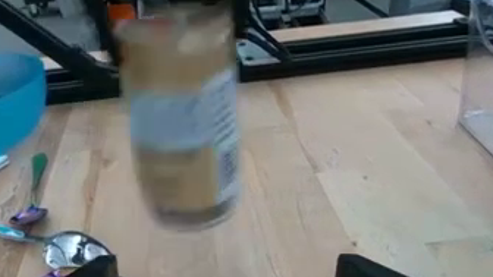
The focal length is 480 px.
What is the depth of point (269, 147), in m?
0.438
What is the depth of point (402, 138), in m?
0.429
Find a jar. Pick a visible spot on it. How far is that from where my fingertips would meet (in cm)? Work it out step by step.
Where the fingertips would meet: pixel (225, 271), depth ≈ 10.9 cm
Jar: pixel (185, 110), depth ≈ 23.0 cm
Forward = object depth − fingertip depth = 23.0 − 10.9 = 12.1 cm
Right of the fingertips ≈ -0.8 cm
Down from the fingertips ≈ -5.7 cm
Distance = √(forward² + right² + down²) = √(12.1² + (-0.8)² + (-5.7)²) = 13.4 cm
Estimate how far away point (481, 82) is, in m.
0.395
